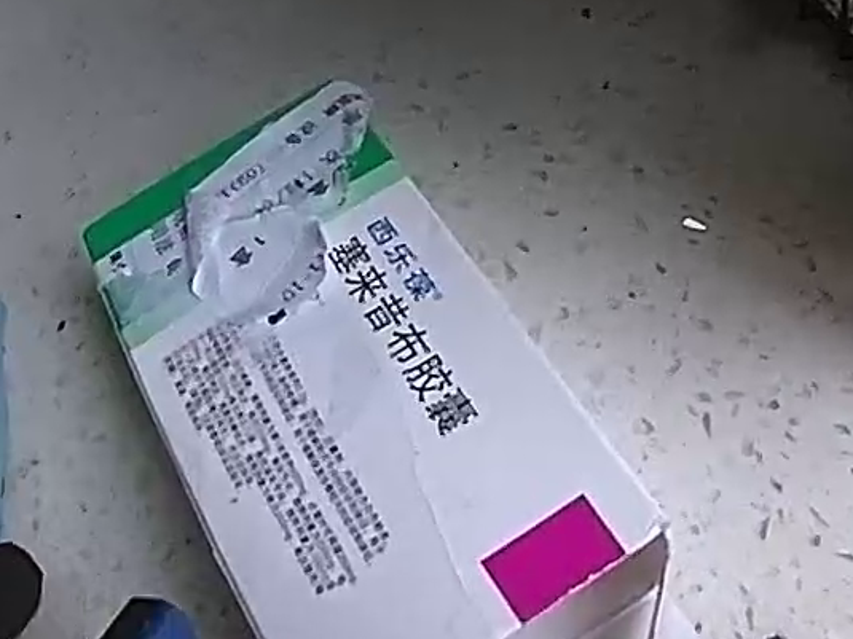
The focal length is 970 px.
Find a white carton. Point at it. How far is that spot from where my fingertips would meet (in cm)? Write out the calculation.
Where the fingertips would meet: pixel (576, 602), depth ≈ 12.9 cm
White carton: pixel (432, 540), depth ≈ 13.3 cm
Ahead = object depth - fingertip depth = 13.3 - 12.9 = 0.4 cm
Right of the fingertips ≈ -2.0 cm
Down from the fingertips ≈ -0.8 cm
Straight-line distance = √(ahead² + right² + down²) = √(0.4² + (-2.0)² + (-0.8)²) = 2.2 cm
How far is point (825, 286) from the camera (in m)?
0.172
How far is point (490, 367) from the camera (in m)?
0.143
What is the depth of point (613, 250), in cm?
18.1
